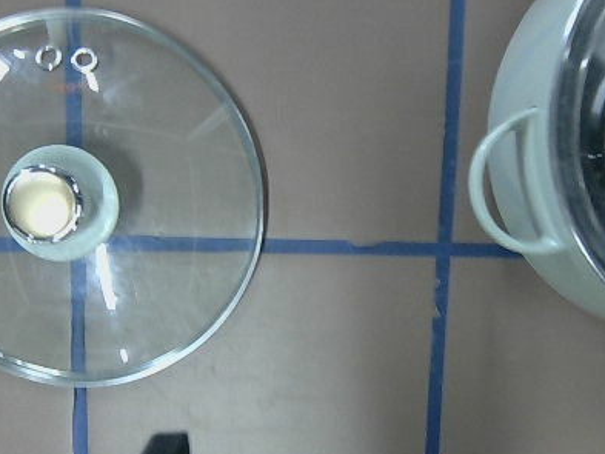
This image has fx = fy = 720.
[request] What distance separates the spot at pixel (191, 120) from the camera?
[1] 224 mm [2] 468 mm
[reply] [2] 468 mm
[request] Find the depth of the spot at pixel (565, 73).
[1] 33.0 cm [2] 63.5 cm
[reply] [1] 33.0 cm
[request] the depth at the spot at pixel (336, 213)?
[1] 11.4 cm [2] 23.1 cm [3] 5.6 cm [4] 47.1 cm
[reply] [4] 47.1 cm
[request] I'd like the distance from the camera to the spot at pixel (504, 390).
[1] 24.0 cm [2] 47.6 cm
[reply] [2] 47.6 cm
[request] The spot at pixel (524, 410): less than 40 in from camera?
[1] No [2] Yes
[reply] [2] Yes
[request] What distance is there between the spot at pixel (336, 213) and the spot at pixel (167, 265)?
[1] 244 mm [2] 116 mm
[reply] [2] 116 mm
